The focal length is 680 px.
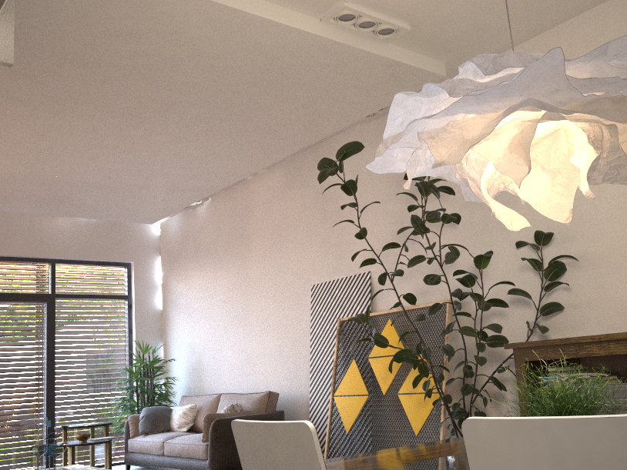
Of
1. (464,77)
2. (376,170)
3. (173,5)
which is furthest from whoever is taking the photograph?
(173,5)

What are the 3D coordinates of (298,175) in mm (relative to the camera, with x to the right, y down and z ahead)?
(-170, -683, 7792)

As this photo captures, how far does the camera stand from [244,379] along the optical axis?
330 inches

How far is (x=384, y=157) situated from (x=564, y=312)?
10.5 feet

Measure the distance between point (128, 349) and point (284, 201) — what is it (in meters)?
3.75

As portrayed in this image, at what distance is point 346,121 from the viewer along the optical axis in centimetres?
658

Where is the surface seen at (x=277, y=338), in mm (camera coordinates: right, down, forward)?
(-415, 1206, 7882)

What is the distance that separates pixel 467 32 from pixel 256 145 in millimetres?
2601

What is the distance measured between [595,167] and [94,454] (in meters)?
8.37

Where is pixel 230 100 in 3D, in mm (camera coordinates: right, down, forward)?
(-712, -1159, 5912)

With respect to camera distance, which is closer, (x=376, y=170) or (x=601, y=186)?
(x=376, y=170)

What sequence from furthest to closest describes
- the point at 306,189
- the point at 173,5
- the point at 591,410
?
the point at 306,189 > the point at 173,5 > the point at 591,410

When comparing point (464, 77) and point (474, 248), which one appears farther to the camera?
point (474, 248)

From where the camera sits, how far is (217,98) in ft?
19.2

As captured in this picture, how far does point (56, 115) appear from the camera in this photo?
5.98m

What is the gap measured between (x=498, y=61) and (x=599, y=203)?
133 inches

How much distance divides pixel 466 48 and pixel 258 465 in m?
4.40

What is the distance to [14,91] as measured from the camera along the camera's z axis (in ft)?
18.0

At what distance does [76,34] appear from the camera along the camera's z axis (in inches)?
184

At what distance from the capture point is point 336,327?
22.8 ft

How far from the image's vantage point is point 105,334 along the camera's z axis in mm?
9912

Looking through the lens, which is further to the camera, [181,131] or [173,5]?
[181,131]

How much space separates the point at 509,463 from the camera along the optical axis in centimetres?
142
